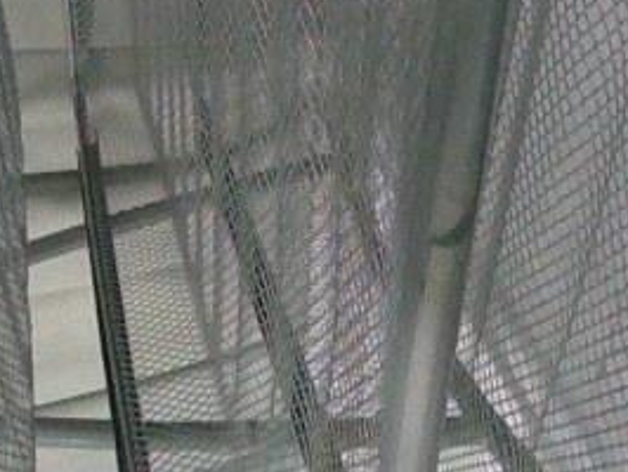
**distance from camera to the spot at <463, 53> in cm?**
Around 8.6 centimeters.

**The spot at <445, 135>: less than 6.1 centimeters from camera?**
No

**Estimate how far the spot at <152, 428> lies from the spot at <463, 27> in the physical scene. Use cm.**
~22.2 centimeters

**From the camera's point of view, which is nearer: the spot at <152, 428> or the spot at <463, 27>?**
The nearer one is the spot at <463, 27>.

